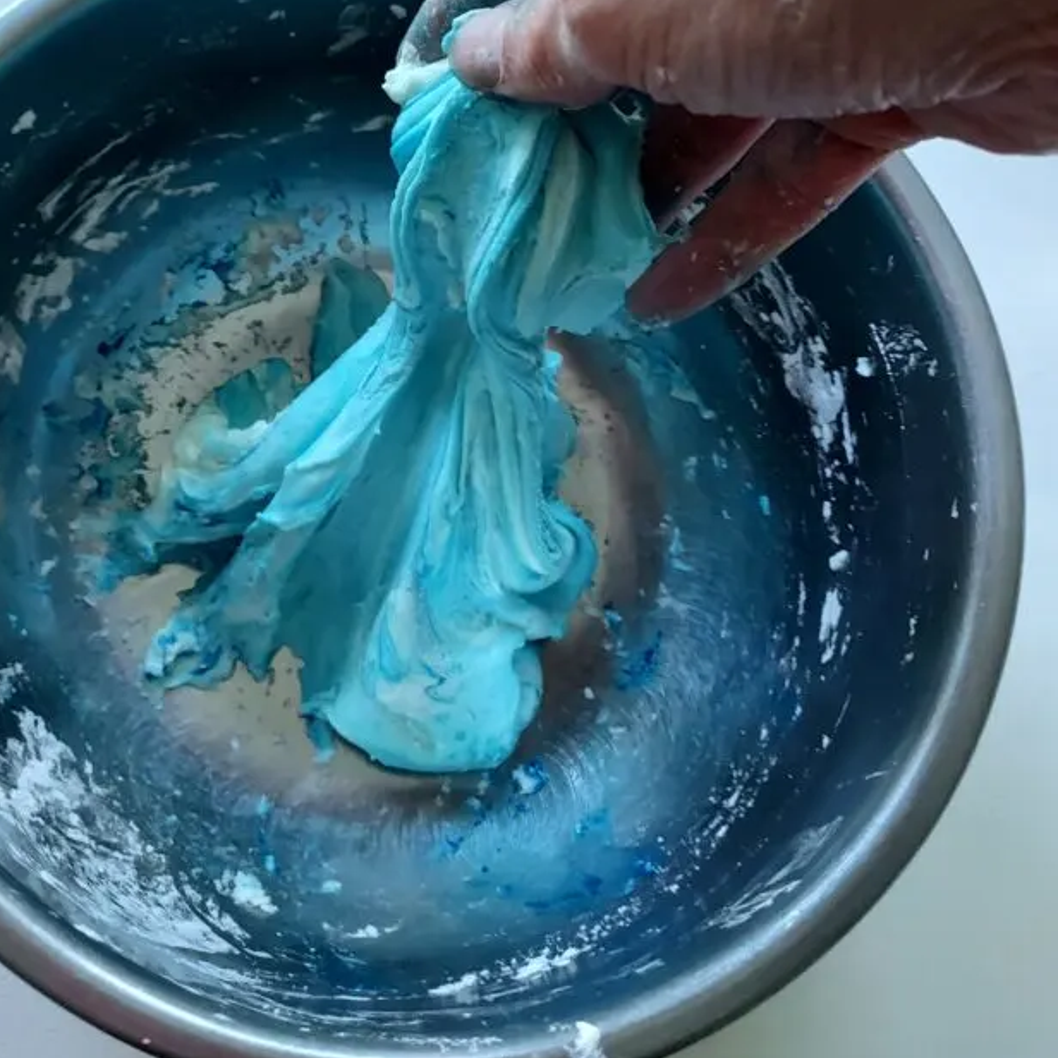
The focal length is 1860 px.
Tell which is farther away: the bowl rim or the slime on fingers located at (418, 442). the slime on fingers
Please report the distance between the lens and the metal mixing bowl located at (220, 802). 352 millimetres
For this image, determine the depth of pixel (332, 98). 382 millimetres
